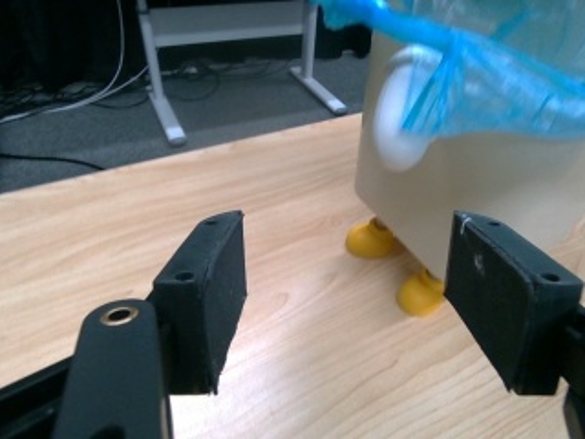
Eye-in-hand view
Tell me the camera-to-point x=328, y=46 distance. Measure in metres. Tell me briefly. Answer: 2.29 meters.
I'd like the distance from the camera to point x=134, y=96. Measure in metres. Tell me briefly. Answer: It's about 1.85 meters away.
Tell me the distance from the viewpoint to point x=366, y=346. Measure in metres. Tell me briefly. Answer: That's 0.31 meters.
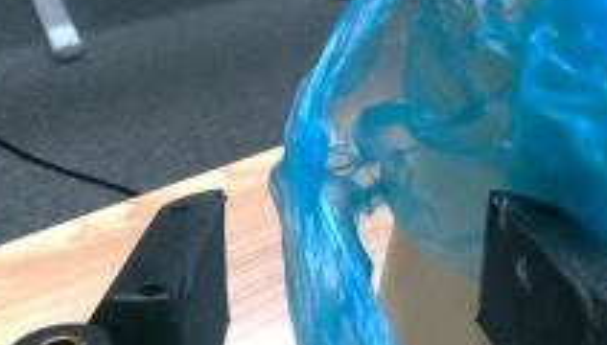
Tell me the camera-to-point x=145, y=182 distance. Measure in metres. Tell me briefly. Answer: 1.23 meters.
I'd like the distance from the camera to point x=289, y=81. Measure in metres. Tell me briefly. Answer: It's about 1.47 meters away.
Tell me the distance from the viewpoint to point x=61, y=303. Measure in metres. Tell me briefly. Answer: That's 0.36 meters.
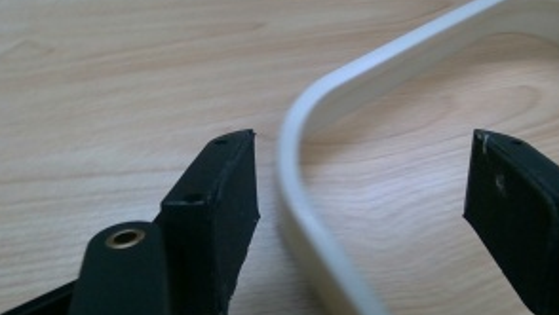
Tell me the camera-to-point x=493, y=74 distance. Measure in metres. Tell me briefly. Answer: 0.18 meters.
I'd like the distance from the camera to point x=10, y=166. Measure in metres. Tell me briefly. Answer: It's about 0.16 meters away.
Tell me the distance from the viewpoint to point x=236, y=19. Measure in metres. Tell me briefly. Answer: That's 0.20 meters.
